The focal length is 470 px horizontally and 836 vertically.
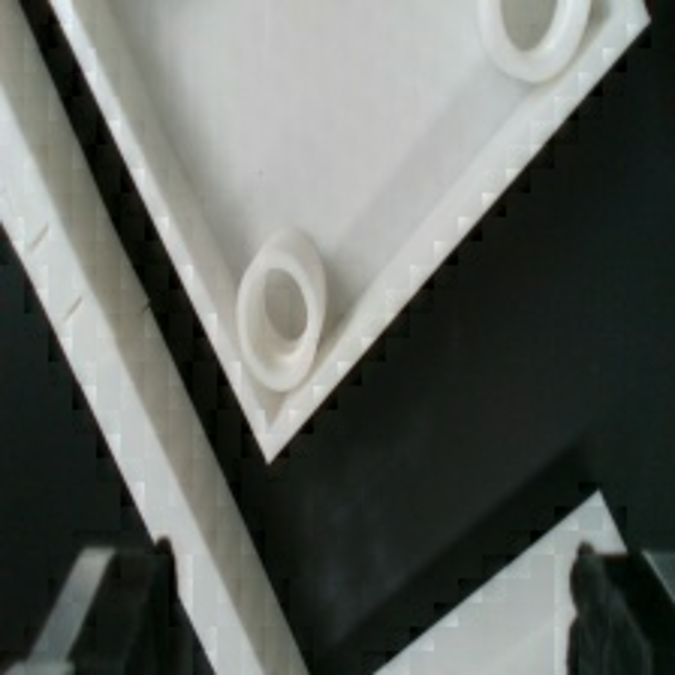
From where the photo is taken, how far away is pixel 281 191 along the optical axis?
7.89 inches

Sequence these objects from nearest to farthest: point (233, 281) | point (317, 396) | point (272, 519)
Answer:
point (317, 396) < point (233, 281) < point (272, 519)

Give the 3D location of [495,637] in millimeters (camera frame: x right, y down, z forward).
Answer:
(67, 75, 208)

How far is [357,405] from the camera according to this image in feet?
0.705

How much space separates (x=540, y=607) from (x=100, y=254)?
0.673ft

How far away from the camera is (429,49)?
185mm

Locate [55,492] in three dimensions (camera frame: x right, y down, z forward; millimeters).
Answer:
(-146, 46, 244)

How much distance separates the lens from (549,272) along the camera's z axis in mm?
197

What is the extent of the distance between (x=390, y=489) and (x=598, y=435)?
9.1cm

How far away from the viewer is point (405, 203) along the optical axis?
19.8 cm

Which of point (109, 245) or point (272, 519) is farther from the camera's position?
point (272, 519)

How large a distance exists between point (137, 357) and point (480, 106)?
0.152 meters

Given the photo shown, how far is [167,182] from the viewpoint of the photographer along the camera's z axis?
7.30 inches

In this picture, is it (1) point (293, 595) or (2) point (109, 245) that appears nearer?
(2) point (109, 245)

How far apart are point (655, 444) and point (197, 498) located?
7.92 inches

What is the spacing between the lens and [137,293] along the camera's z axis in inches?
8.25

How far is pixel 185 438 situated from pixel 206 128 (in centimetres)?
7.6

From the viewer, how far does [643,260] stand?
19.5 cm

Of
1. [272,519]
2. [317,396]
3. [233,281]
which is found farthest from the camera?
[272,519]

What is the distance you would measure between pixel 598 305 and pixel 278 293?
135mm

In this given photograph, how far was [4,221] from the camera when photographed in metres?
0.193

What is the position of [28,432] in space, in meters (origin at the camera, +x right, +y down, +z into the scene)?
(-0.157, 0.028, 0.239)

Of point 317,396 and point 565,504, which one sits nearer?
point 317,396
